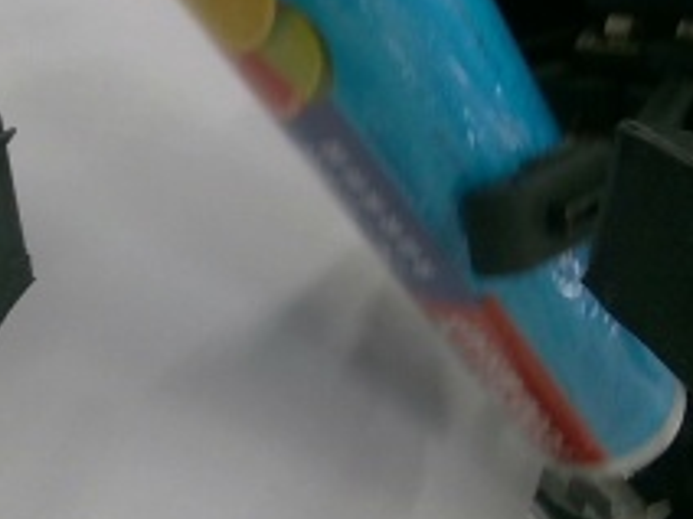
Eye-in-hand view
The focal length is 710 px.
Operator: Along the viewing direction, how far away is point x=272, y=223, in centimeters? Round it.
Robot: 30 centimeters
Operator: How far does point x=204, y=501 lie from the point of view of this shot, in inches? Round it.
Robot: 8 inches
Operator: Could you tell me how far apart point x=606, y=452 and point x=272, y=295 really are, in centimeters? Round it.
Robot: 13 centimeters
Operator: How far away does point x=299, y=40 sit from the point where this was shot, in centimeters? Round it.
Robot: 15 centimeters
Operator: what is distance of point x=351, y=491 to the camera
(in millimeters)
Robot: 252 millimeters
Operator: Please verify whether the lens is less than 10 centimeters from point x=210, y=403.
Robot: No
